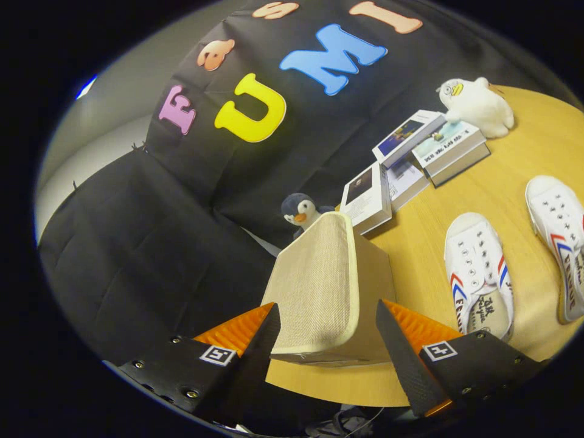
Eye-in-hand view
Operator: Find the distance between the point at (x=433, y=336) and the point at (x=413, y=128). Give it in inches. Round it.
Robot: 23 inches
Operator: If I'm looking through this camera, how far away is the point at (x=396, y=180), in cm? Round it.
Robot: 49 centimetres
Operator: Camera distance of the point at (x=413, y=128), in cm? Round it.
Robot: 43 centimetres
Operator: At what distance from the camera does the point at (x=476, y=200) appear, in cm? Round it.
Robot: 24 centimetres
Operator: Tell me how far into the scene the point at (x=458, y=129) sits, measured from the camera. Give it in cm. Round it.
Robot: 29 centimetres
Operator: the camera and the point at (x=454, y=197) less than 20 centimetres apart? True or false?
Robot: False
